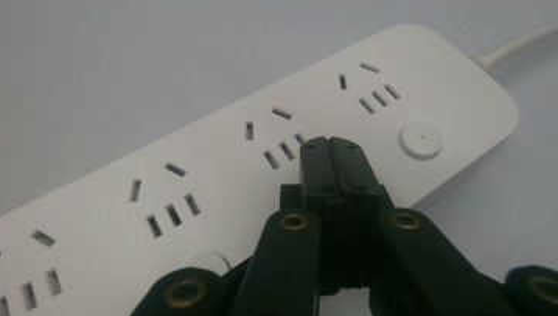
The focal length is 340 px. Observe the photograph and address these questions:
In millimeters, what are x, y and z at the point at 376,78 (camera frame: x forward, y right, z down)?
(131, 39, -31)

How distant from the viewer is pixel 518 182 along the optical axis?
0.14 meters

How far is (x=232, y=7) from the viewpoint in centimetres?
19.9

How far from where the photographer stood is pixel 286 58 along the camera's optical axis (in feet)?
0.59

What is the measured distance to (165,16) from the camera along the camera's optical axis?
0.20 metres

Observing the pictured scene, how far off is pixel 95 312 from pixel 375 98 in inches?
4.41

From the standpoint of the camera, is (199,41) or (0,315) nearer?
(0,315)

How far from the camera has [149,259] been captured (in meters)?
0.10

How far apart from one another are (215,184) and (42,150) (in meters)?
0.10

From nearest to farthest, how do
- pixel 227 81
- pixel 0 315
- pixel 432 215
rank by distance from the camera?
pixel 0 315 < pixel 432 215 < pixel 227 81

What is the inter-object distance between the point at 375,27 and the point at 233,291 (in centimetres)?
17.3

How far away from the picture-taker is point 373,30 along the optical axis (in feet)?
0.62

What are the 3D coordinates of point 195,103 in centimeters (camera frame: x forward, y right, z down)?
(16.6, -4.1, -2.7)

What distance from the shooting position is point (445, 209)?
13.9 cm

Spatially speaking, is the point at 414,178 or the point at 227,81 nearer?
the point at 414,178

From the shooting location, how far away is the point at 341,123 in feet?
0.40

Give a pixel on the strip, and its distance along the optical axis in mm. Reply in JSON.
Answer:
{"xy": [195, 186], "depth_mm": 111}

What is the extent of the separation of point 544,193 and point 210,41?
7.00 inches
